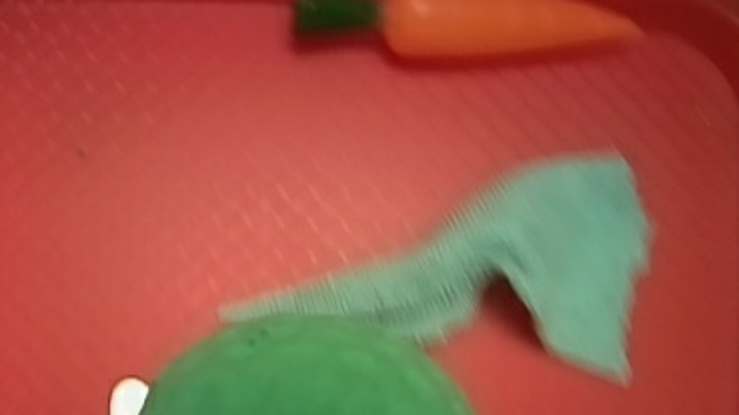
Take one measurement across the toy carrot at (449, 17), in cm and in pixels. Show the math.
Real span ≈ 12.7 cm
Opposite edges: (295, 17), (623, 17)
Span in the image = 623 − 295 = 328 px
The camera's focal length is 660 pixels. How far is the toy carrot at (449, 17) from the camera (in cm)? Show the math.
Depth = focal length × real span ÷ span in the image = 660 × 12.7 ÷ 328 = 25.6 cm
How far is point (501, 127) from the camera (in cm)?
25.5
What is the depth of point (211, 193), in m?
0.25
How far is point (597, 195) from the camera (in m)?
0.25
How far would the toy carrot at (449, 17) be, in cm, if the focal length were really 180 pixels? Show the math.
Depth = focal length × real span ÷ span in the image = 180 × 12.7 ÷ 328 = 7.0 cm
